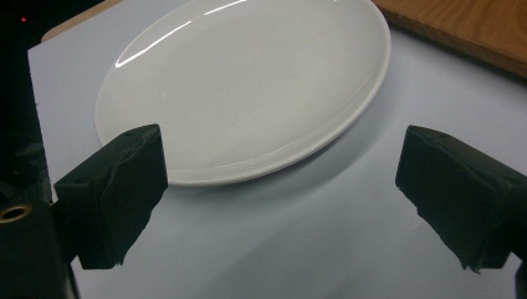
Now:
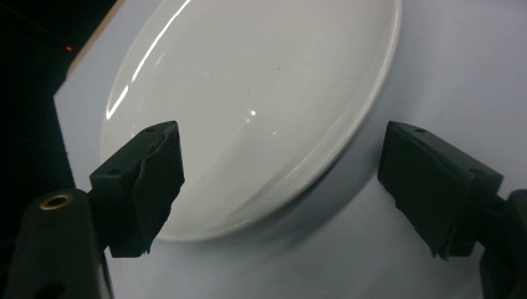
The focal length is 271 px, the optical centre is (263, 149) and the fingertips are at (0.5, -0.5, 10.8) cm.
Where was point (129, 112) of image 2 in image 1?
[126, 89]
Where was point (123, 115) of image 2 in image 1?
[118, 90]
